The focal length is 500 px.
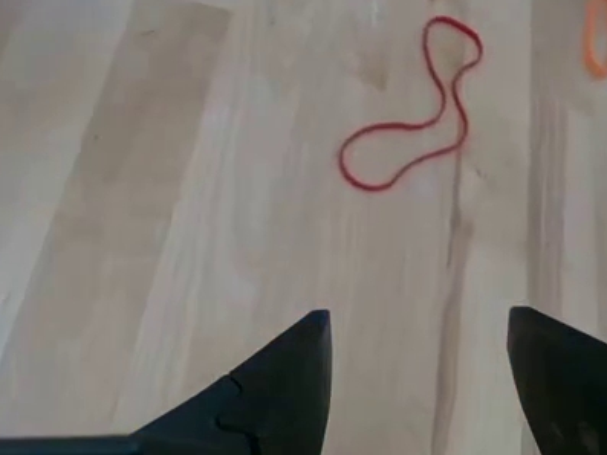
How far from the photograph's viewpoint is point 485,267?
0.834 ft

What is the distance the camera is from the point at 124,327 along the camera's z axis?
22.2cm

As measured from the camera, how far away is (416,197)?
262 millimetres

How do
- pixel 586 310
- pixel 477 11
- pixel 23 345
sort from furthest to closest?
pixel 477 11, pixel 586 310, pixel 23 345

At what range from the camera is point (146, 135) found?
251 mm

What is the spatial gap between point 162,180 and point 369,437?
0.501ft

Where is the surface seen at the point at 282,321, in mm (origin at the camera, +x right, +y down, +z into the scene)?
(-9, 43, 231)

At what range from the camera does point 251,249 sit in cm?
24.0

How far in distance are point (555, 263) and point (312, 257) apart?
13.8 centimetres

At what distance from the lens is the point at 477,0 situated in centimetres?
31.5

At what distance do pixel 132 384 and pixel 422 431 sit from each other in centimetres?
12.9

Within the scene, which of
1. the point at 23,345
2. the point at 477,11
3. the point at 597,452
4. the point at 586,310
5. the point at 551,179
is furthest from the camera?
the point at 477,11

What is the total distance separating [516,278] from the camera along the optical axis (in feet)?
0.836

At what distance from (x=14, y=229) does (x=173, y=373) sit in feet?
0.301

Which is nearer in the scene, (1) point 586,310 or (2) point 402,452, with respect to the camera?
(2) point 402,452

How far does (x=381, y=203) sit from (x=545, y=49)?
0.551 feet

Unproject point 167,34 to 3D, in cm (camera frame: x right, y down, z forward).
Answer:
(-6.9, -10.1, 27.1)

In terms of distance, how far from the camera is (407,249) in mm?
251

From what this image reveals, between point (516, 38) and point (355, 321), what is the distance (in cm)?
21.6

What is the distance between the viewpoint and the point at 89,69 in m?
0.258

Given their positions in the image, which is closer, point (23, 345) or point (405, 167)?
point (23, 345)

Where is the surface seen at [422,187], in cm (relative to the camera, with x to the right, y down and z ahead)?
(6.5, -2.2, 26.4)
